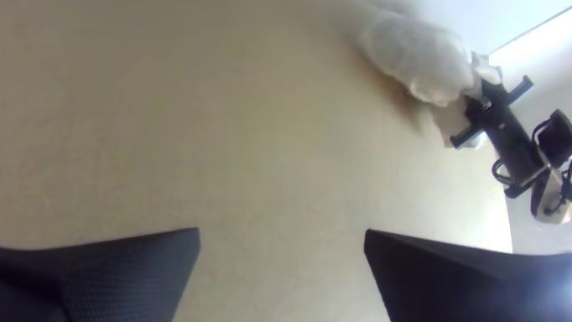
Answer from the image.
**Let me know the depth of the bunched t-shirt at 414,57.
A) 57.5 centimetres
B) 84.8 centimetres
C) 39.0 centimetres
D) 125.1 centimetres**
C) 39.0 centimetres

**Assess if pixel 360,163 is at a larger distance from the camera than pixel 137,300.
A) No
B) Yes**
B) Yes

**What is the distance between pixel 137,300 and pixel 321,168, measured point to point?
A) 28.5 centimetres
B) 57.9 centimetres
C) 117.6 centimetres**
A) 28.5 centimetres

**Pixel 510,38 farther than pixel 41,209 by?
A) 64.1 centimetres
B) 140.9 centimetres**
A) 64.1 centimetres

